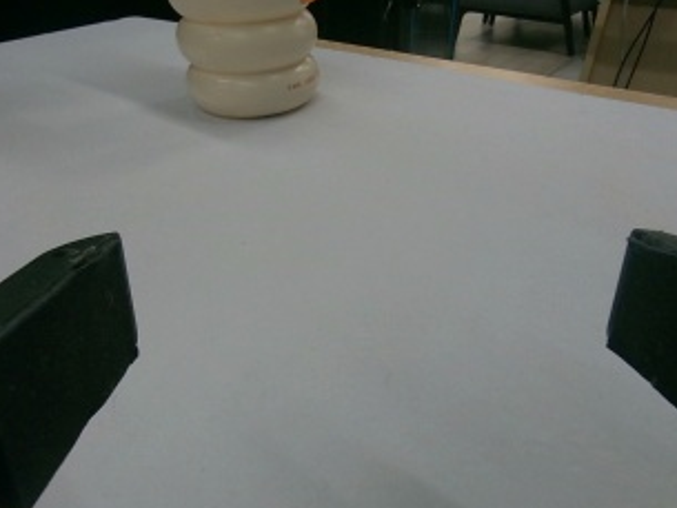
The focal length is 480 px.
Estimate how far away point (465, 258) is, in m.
0.219
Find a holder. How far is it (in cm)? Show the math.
Position in the image: (247, 61)
Opposite edges: (183, 55), (311, 55)
Size in the image = 311 − 183 = 128 px
Actual size ≈ 9.3 cm
Distance = focal length × actual size ÷ size in the image = 480 × 9.3 ÷ 128 = 34.9 cm
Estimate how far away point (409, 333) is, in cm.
18.3
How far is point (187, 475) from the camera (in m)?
0.140
